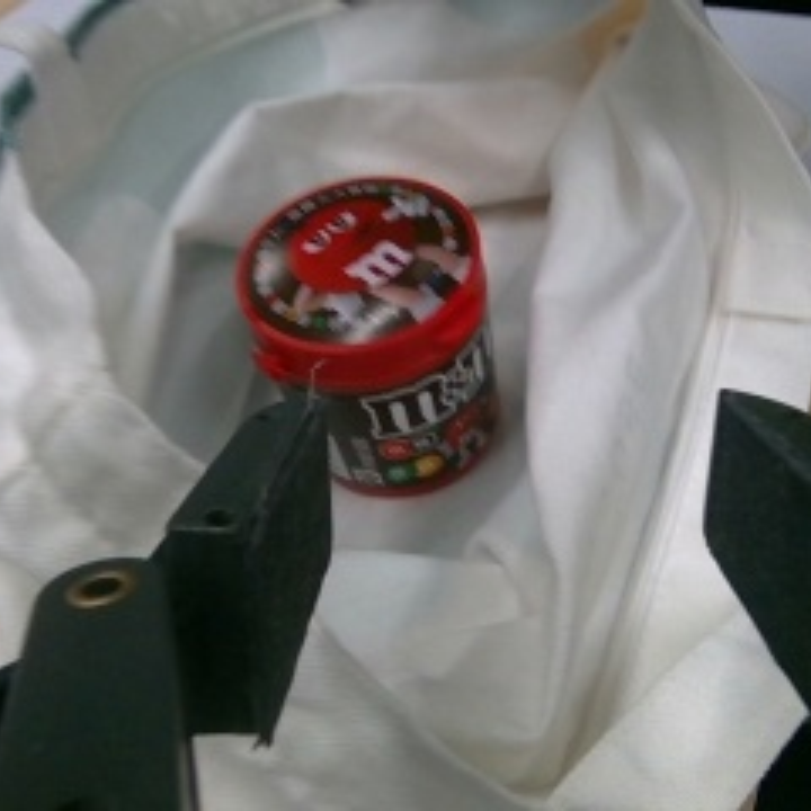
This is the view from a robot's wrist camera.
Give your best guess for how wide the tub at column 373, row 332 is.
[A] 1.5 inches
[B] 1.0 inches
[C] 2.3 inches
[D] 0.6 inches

C

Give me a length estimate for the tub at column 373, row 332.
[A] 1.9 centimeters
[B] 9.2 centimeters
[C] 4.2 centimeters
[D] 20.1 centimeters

B

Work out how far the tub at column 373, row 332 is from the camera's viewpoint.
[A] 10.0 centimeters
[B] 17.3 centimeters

B

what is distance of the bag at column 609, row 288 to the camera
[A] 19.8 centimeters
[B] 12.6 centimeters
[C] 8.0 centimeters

A

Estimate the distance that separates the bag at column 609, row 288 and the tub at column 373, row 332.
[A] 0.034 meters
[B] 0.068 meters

B

